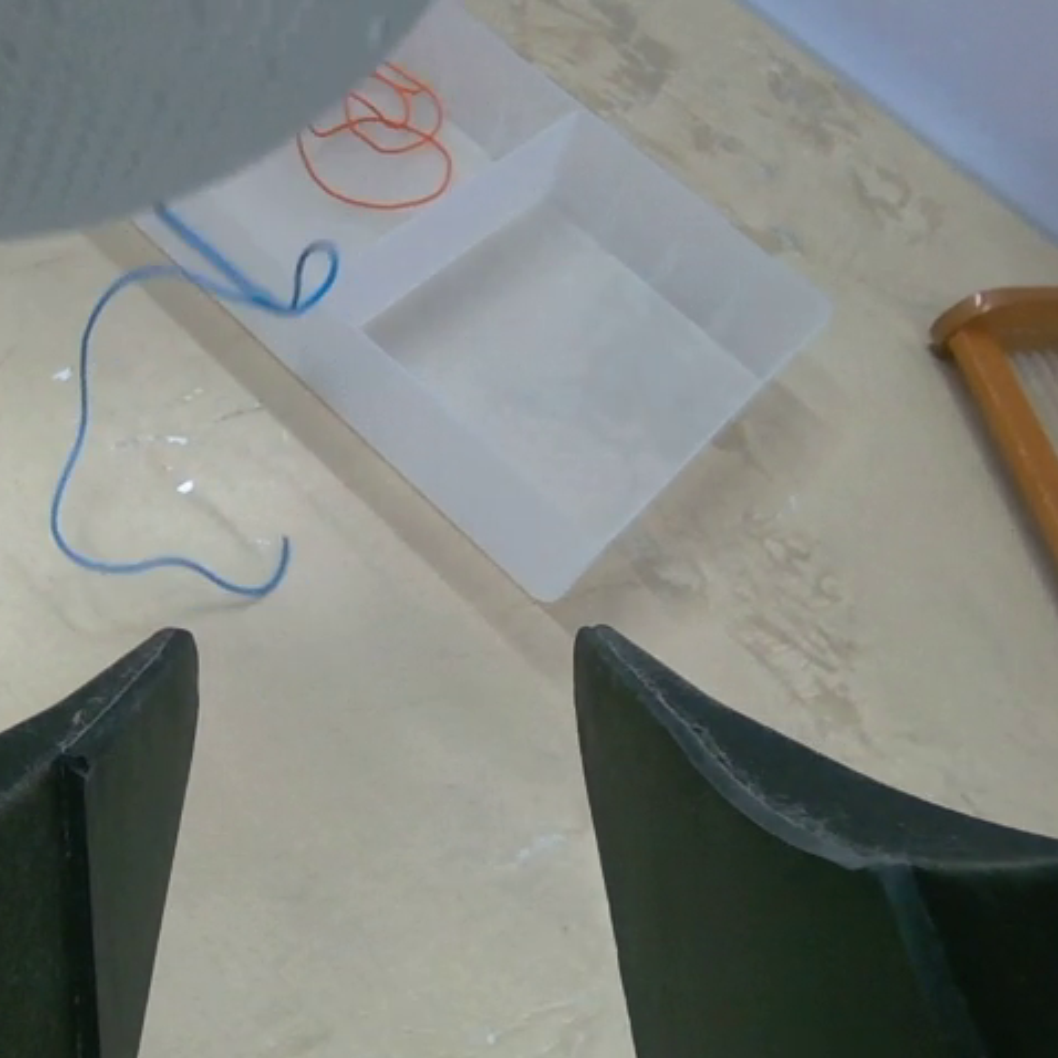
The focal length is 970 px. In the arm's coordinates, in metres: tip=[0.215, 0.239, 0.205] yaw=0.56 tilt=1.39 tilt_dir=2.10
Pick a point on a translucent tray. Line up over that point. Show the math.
Translucent tray: pixel (554, 326)
Where the gripper would land: (299, 869)
Error right in the image ≈ 0.105 m
Error up in the image ≈ 0.241 m
Image right, in the arm's axes = (cos(yaw), sin(yaw)) = (cos(0.56), sin(0.56)) = (0.847, 0.531)
Image up, in the arm's axes = (-sin(yaw), cos(yaw)) = (-0.531, 0.847)
Move = error right × image right + error up × image up = 0.105 × (0.847, 0.531) + 0.241 × (-0.531, 0.847) = (-0.039, 0.260) m
Goal = tip + move = (0.215, 0.239) + (-0.039, 0.260) = (0.176, 0.499) m
Distance to move = √((-0.039)² + 0.260²) = 0.263 m
Lined up before moving (within 0.02 m)? 0.263 ≥ 0.02, so no
